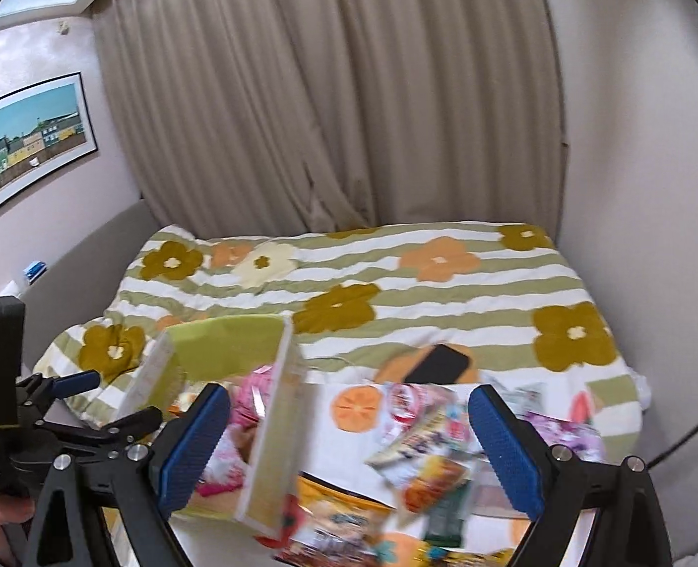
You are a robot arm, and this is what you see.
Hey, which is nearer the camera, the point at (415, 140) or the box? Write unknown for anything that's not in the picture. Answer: The box, it seems.
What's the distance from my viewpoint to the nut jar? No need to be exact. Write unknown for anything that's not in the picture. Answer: unknown
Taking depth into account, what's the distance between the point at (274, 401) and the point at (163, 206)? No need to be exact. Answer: Looks like 65 inches.
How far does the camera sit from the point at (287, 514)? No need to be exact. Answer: Looks like 11 inches.
